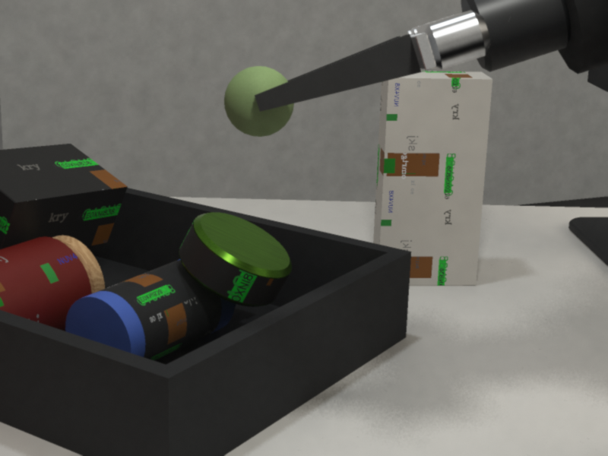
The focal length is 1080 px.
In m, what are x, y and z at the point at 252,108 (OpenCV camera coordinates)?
(-0.028, -0.066, 0.597)

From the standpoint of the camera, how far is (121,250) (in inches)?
41.00

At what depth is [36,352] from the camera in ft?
2.291

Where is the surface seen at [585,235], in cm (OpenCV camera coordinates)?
(30.0, 0.8, 115.4)

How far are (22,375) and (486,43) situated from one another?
371 millimetres

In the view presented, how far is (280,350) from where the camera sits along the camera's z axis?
736mm

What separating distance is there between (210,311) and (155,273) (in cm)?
5.3

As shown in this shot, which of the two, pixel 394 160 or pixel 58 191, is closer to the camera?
pixel 58 191

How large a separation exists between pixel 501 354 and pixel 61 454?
0.362m

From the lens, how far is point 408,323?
0.928 meters

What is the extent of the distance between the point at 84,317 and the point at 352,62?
319 millimetres

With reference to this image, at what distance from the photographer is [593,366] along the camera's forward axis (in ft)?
2.799

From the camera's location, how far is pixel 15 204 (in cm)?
83.6

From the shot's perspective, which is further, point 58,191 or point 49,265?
point 58,191

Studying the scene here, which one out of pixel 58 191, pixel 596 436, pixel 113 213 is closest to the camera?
pixel 596 436

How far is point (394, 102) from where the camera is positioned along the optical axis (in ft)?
3.159

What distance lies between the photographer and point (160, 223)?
1.004 meters

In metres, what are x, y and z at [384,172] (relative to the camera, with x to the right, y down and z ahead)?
(0.073, -0.051, 0.981)

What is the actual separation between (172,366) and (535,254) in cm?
56.8

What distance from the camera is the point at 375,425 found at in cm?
74.8

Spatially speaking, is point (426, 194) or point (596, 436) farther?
point (426, 194)

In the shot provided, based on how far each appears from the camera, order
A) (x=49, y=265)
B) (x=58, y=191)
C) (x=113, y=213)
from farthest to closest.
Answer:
(x=113, y=213) > (x=58, y=191) > (x=49, y=265)

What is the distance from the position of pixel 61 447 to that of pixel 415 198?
16.58 inches
